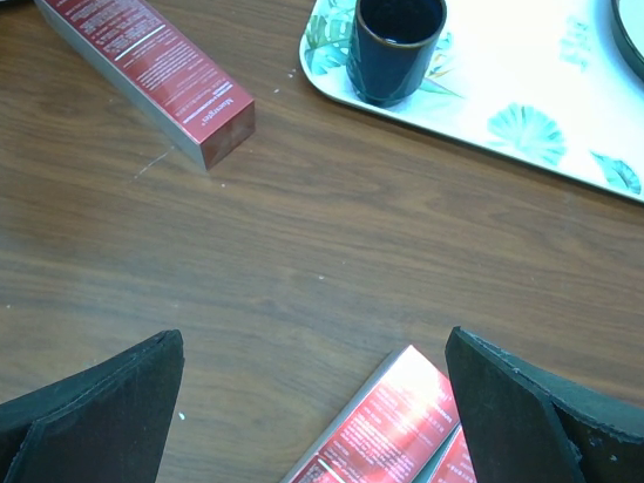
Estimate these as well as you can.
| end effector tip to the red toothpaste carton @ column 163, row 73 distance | 28 centimeters |
